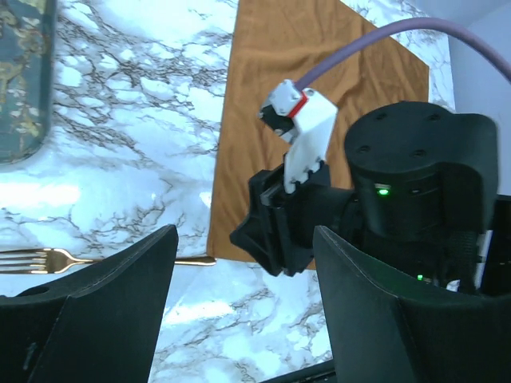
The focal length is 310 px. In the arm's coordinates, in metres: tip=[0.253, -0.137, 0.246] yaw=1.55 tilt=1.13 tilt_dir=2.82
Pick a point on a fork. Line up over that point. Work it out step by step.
Fork: at (37, 261)
Where the gripper would land: (139, 243)
Error right in the image ≈ -0.093 m
Error up in the image ≈ -0.018 m
Image right, in the arm's axes = (cos(yaw), sin(yaw)) = (cos(1.55), sin(1.55)) = (0.021, 1.000)
Image up, in the arm's axes = (-sin(yaw), cos(yaw)) = (-1.000, 0.021)
Move = error right · image right + error up · image up = -0.093 · (0.021, 1.000) + (-0.018) · (-1.000, 0.021) = (0.016, -0.093) m
New position = tip + move = (0.253, -0.137) + (0.016, -0.093) = (0.269, -0.230) m
Length of the move = √(0.016² + (-0.093)²) = 0.094 m
Lined up to begin with (within 0.02 m)? 0.094 ≥ 0.02, so no
